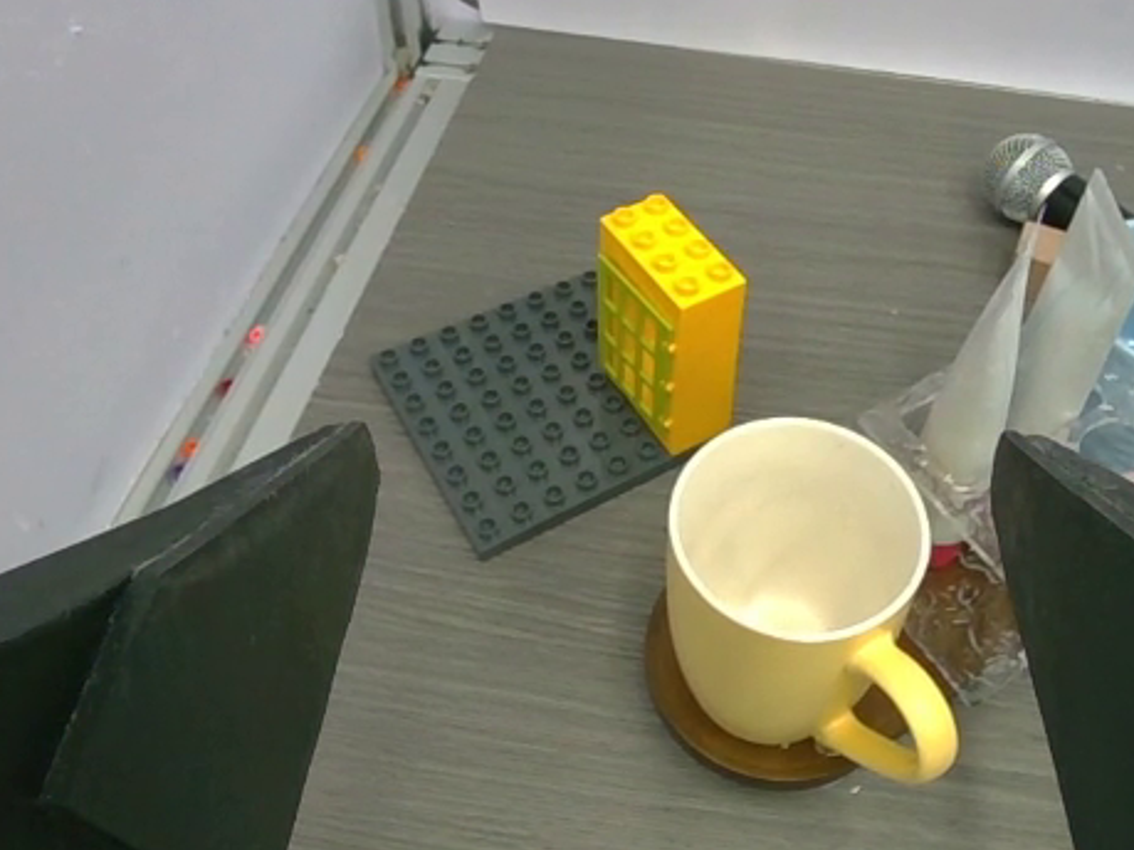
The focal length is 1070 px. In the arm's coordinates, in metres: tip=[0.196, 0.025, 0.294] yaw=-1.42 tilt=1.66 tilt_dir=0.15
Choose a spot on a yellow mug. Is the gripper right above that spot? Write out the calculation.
Yellow mug: at (796, 510)
Where the gripper would land: below the image
Gap right in the image: about 0.050 m
Gap up in the image: about 0.130 m
Image right, in the arm's axes = (cos(yaw), sin(yaw)) = (cos(-1.42), sin(-1.42)) = (0.150, -0.989)
Image up, in the arm's axes = (-sin(yaw), cos(yaw)) = (0.989, 0.150)
Move = gap right * image right + gap up * image up = 0.050 * (0.150, -0.989) + 0.130 * (0.989, 0.150) = (0.136, -0.030) m
Target = tip + move = (0.196, 0.025) + (0.136, -0.030) = (0.332, -0.005) m
Length of the move = sqrt(0.136^2 + (-0.030)^2) = 0.139 m
Lined up (within 0.02 m)? 0.139 >= 0.02, so no
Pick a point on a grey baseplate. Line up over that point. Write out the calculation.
Grey baseplate: at (534, 443)
Where the gripper would land: below the image
Gap right in the image: about -0.056 m
Gap up in the image: about 0.217 m
Image right, in the arm's axes = (cos(yaw), sin(yaw)) = (cos(-1.42), sin(-1.42)) = (0.150, -0.989)
Image up, in the arm's axes = (-sin(yaw), cos(yaw)) = (0.989, 0.150)
Move = gap right * image right + gap up * image up = -0.056 * (0.150, -0.989) + 0.217 * (0.989, 0.150) = (0.206, 0.088) m
Target = tip + move = (0.196, 0.025) + (0.206, 0.088) = (0.402, 0.113) m
Length of the move = sqrt(0.206^2 + 0.088^2) = 0.224 m
Already lined up (within 0.02 m)? 0.224 >= 0.02, so no
